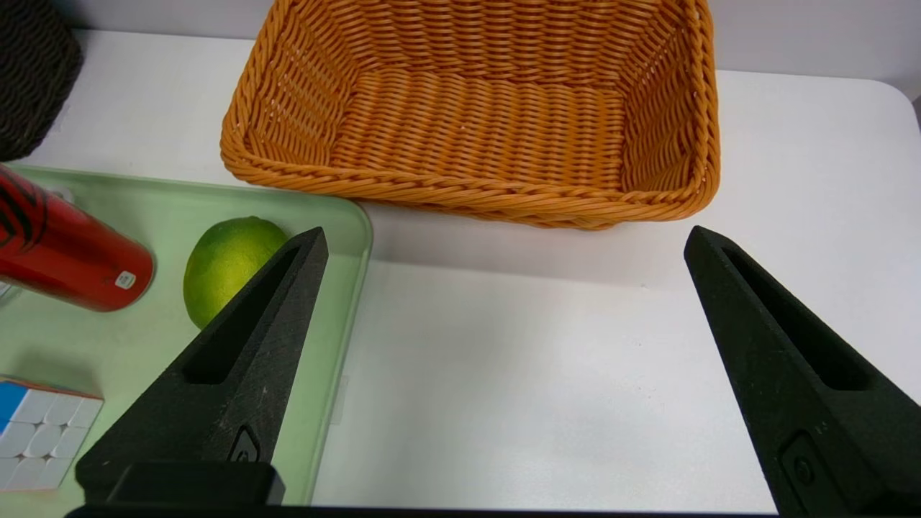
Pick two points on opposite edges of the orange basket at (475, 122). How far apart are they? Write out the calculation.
Physical size: about 29.6 cm
Edges: (225, 115), (717, 115)
Size in pixels = 717 - 225 = 492 px
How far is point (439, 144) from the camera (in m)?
0.367
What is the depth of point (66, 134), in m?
0.406
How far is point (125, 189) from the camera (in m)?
0.376
